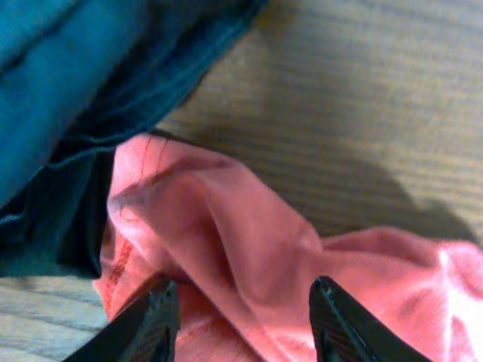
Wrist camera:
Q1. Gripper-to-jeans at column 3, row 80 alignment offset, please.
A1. 3.9 centimetres left / 6.2 centimetres up

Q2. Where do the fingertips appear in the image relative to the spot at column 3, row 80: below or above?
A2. below

